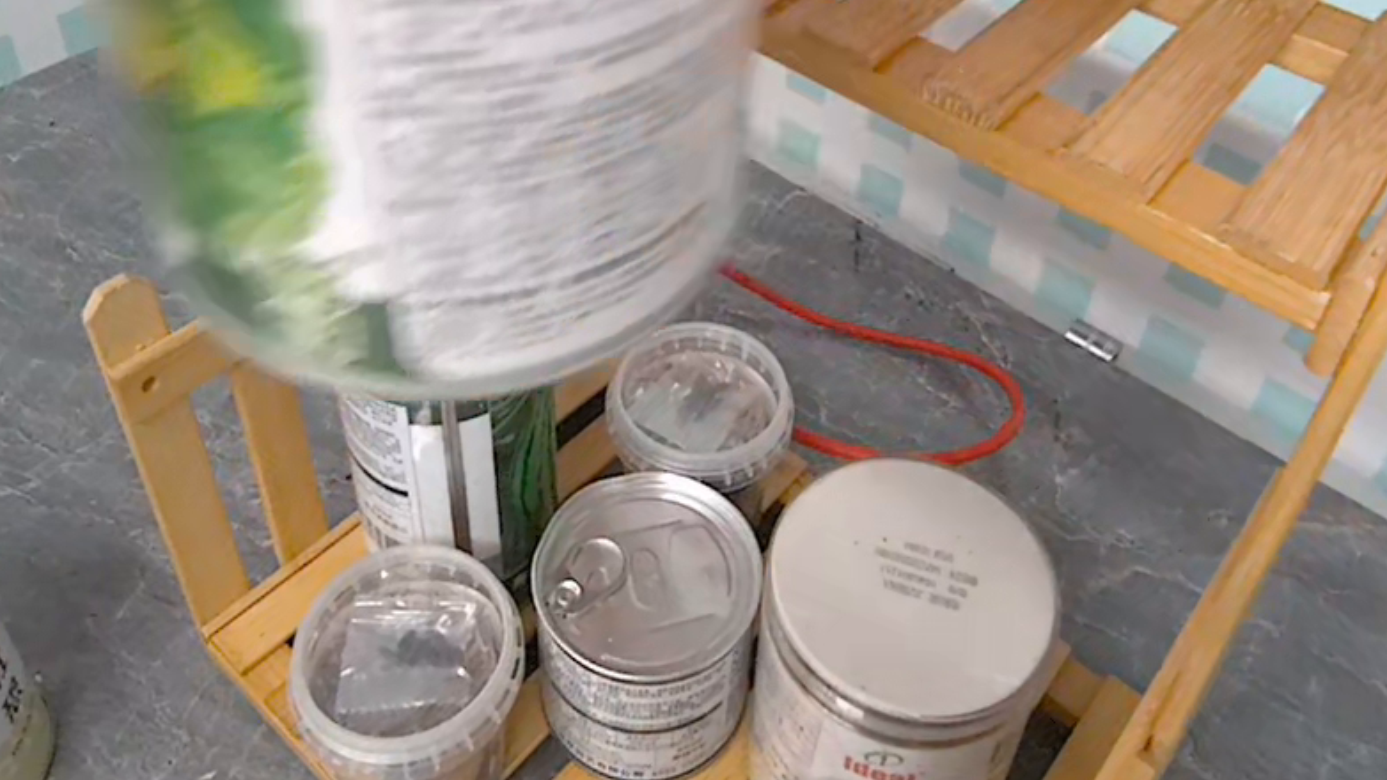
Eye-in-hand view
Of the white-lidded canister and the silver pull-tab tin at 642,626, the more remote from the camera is the silver pull-tab tin.
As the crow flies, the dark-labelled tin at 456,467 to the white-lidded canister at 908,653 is 15.5cm.
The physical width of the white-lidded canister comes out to 8.1cm.
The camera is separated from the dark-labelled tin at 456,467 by 39.1cm.
